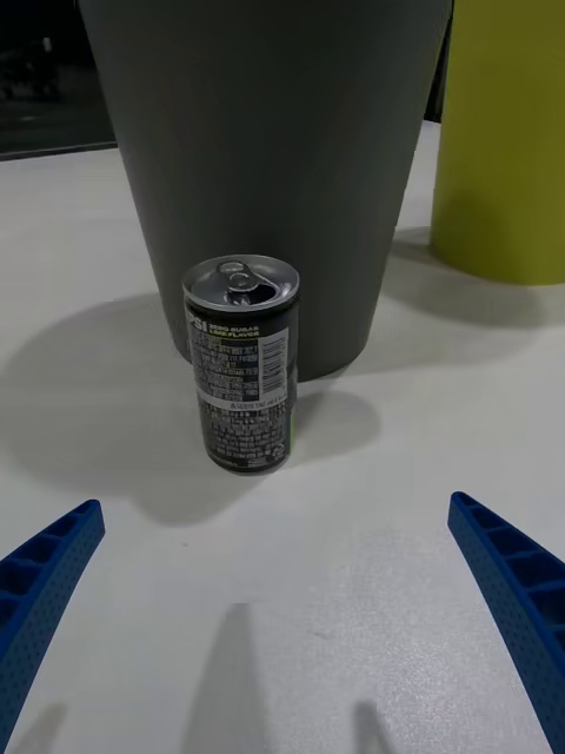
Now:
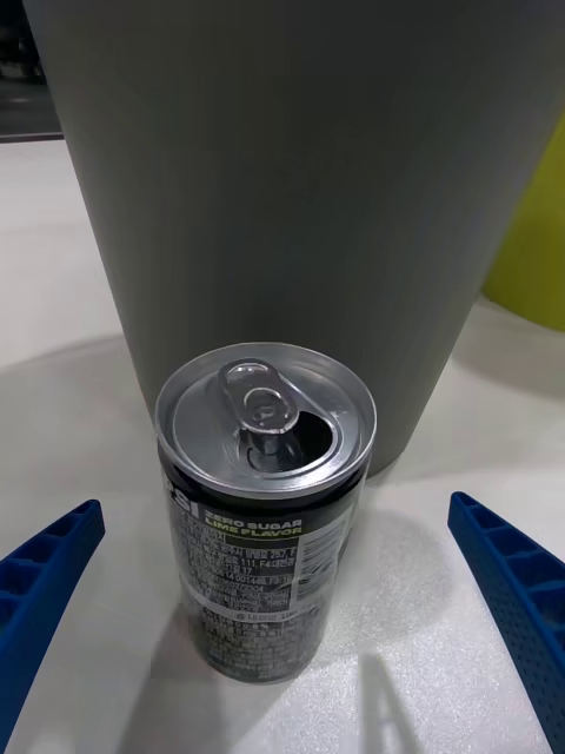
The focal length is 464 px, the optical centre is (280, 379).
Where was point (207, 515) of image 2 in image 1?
[210, 327]
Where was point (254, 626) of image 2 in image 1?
[241, 414]
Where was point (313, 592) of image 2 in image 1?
[272, 389]
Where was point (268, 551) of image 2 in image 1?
[243, 349]
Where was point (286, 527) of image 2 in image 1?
[250, 330]
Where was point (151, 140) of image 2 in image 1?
[175, 144]
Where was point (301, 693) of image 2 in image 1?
[276, 479]
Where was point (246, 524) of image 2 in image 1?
[230, 329]
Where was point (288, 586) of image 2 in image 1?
[257, 378]
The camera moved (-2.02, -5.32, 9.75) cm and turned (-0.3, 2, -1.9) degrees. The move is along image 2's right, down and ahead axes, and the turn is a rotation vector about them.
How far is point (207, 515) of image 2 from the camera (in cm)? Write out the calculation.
In image 1: (210, 327)
Lens distortion: small
With the camera's turn undone = (210, 327) rotated by (0.3, -2, 1.9) degrees = (195, 322)
Disparity in y = 322 - 515 = -193 px
Pixels from centre = 322 - 379 = -57 px
Depth = (focal length · move down - pixels from centre · move ahead) / disparity = (464 · (-5.32) - (-57) · 9.75) / (-193) = (-2468.48 - (-555.75)) / (-193) = -1912.73 / (-193) = 9.9 cm
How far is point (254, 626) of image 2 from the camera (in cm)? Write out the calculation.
In image 1: (241, 414)
Lens distortion: small
With the camera's turn undone = (241, 414) rotated by (0.3, -2, 1.9) degrees = (224, 410)
Disparity in y = 410 - 626 = -216 px
Pixels from centre = 410 - 379 = 31 px
Depth = (focal length · move down - pixels from centre · move ahead) / disparity = (464 · (-5.32) - 31 · 9.75) / (-216) = (-2468.48 - 302.25) / (-216) = -2770.73 / (-216) = 12.8 cm
